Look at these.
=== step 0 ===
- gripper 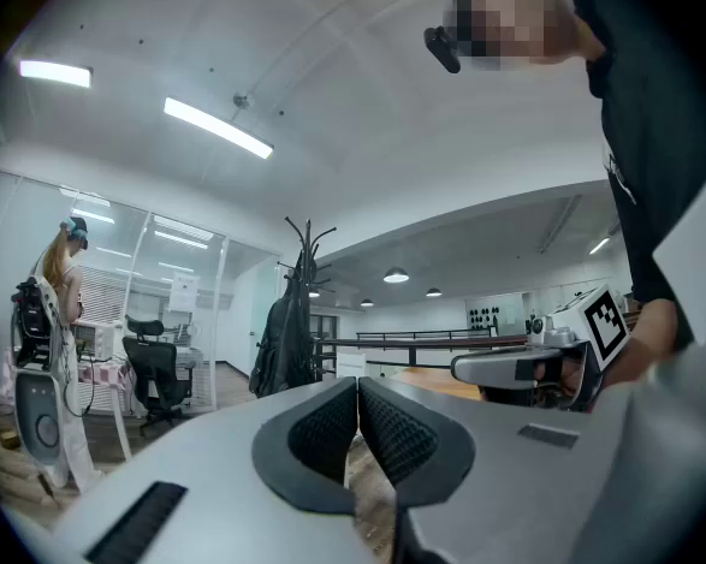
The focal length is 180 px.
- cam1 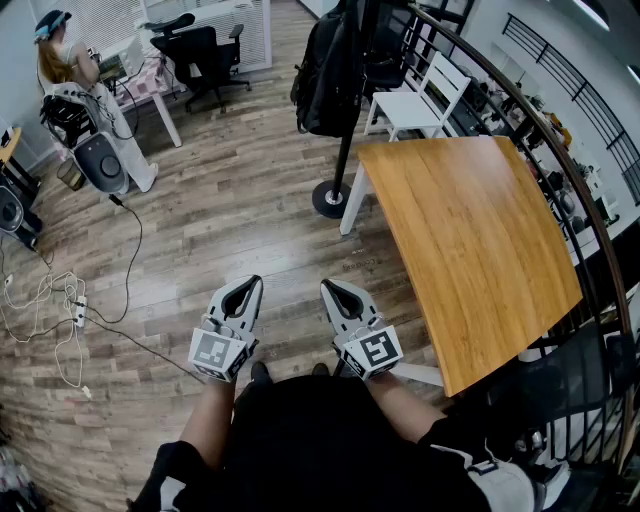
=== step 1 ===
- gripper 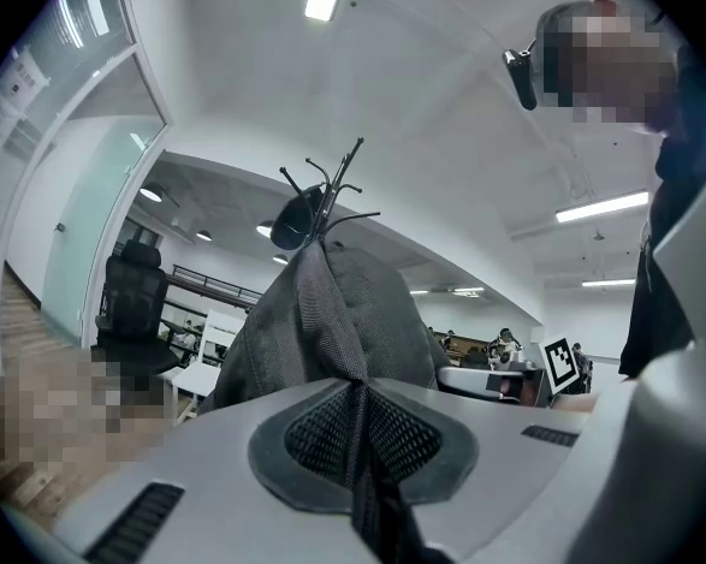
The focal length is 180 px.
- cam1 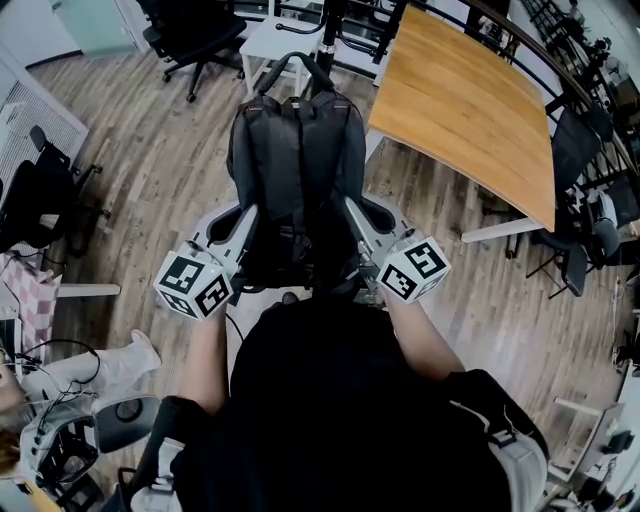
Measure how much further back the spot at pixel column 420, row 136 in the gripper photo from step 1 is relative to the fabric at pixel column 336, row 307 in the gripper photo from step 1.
6.3 ft farther.
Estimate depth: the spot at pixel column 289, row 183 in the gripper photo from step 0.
Close to 8.7 ft.
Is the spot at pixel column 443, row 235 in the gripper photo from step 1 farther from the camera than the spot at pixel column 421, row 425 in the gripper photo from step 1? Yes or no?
yes
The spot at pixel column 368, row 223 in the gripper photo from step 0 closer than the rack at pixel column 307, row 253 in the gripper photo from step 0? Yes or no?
no
